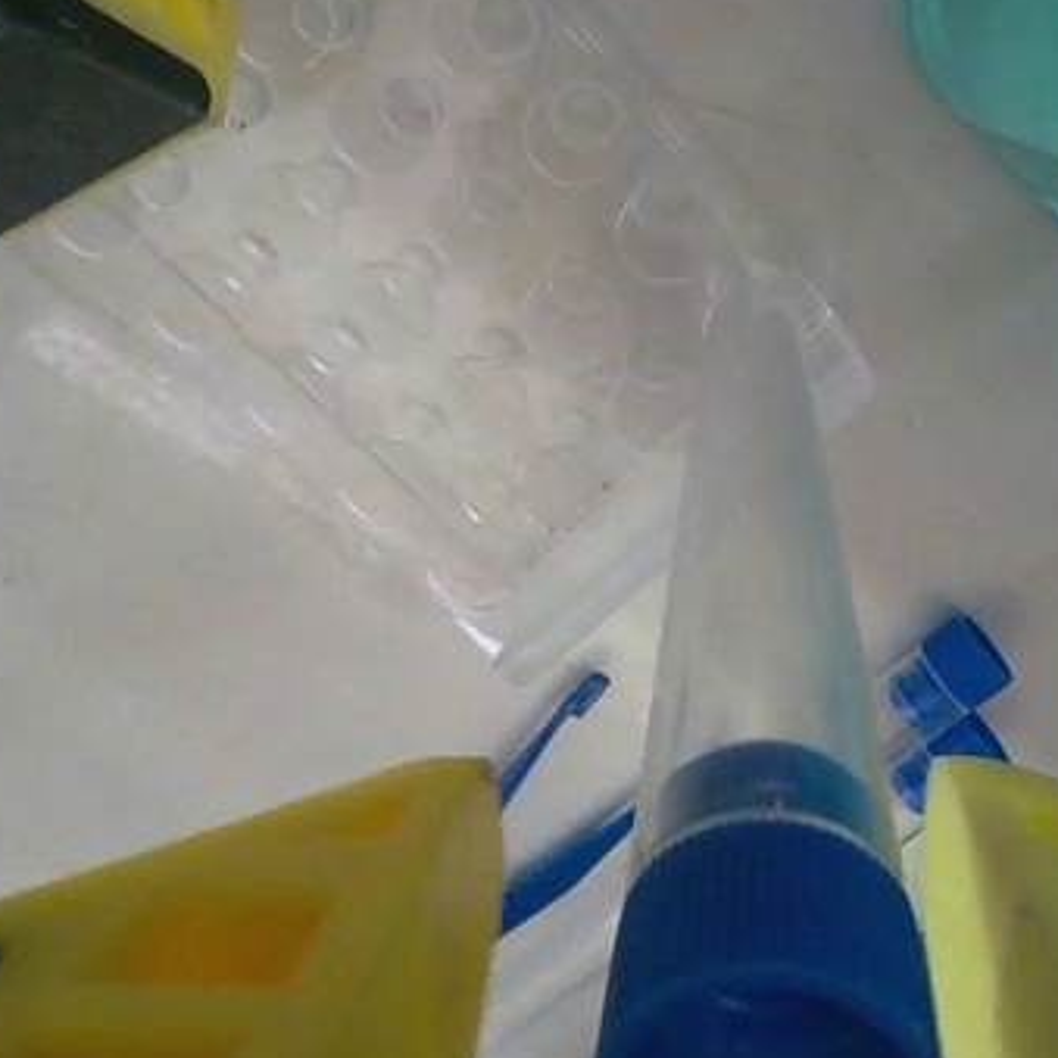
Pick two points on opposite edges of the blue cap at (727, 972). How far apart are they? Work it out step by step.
Physical size: about 1.8 cm
Edge pixels: (613, 972), (925, 972)
Apparent size = 925 - 613 = 312 px
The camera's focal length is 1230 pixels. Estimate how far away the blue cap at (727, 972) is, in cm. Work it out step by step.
Distance = focal length * physical size / apparent size = 1230 * 1.8 / 312 = 7.1 cm
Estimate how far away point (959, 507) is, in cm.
22.6
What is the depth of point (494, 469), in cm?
21.9
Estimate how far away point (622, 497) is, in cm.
22.2
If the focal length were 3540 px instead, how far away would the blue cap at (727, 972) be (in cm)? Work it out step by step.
Distance = focal length * physical size / apparent size = 3540 * 1.8 / 312 = 20.4 cm
